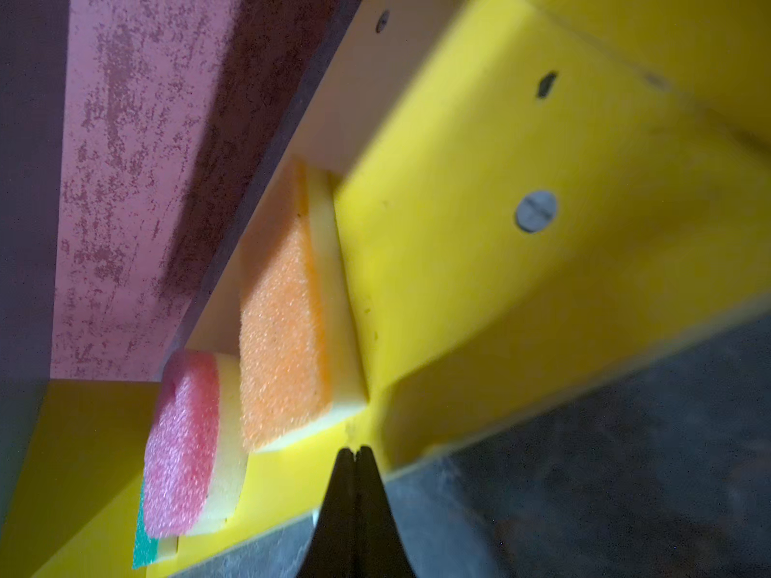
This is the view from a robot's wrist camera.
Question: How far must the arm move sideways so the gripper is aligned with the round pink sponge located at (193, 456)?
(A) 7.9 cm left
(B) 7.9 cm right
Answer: (A) 7.9 cm left

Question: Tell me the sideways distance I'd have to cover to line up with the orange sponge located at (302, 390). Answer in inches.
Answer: 0.6 in left.

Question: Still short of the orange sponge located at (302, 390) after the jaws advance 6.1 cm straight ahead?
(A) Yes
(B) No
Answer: (B) No

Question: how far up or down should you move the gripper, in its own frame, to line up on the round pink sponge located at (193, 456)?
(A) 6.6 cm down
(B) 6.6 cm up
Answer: (A) 6.6 cm down

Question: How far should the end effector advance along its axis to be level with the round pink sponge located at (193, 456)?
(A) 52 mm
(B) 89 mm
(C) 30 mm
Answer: (A) 52 mm

